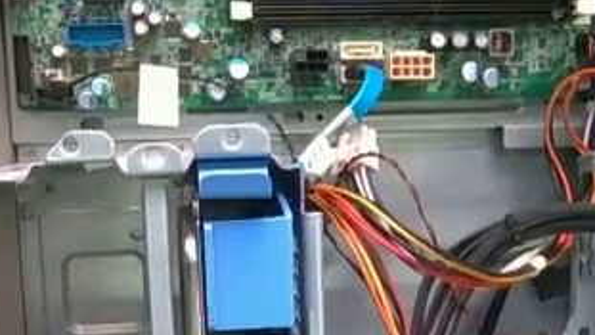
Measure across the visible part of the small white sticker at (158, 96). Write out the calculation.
Physical size ~ 2.2 cm
Endpoints: (158, 66), (158, 125)
Apparent size = 125 - 66 = 59 px
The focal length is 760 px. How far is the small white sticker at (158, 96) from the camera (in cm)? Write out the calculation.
Distance = focal length * physical size / apparent size = 760 * 2.2 / 59 = 28.3 cm
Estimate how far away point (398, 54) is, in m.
0.32
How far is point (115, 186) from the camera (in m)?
0.33
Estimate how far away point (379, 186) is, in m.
0.34
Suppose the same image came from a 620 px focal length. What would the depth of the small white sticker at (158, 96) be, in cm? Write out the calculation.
Distance = focal length * physical size / apparent size = 620 * 2.2 / 59 = 23.1 cm
